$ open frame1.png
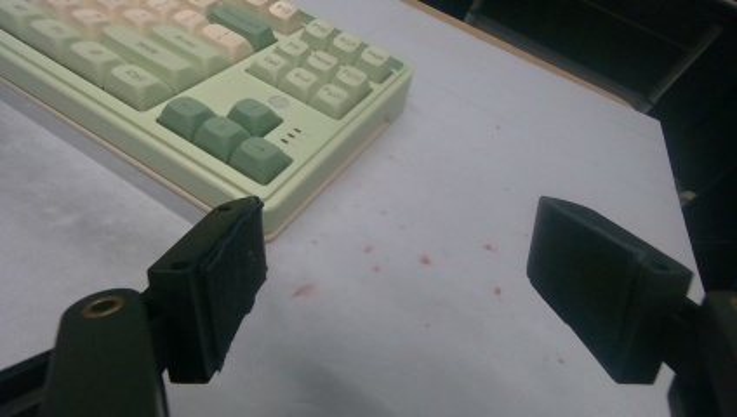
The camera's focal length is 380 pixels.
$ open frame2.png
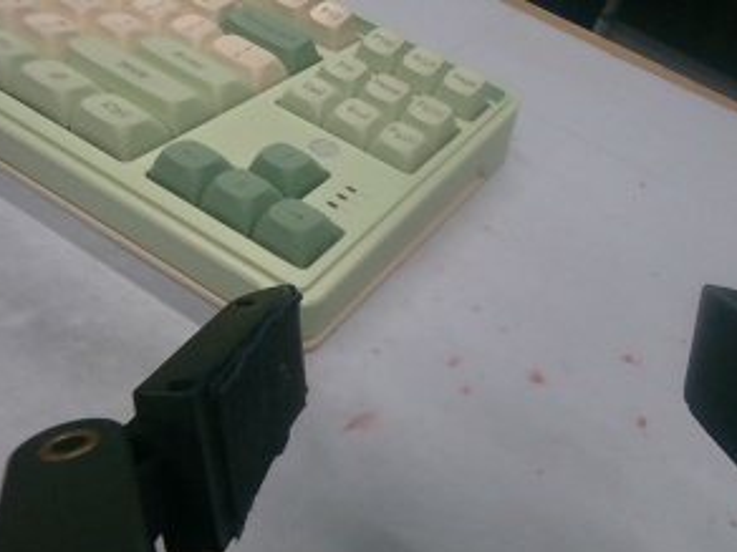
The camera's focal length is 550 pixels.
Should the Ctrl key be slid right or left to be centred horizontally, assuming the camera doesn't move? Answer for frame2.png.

right

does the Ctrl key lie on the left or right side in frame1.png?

left

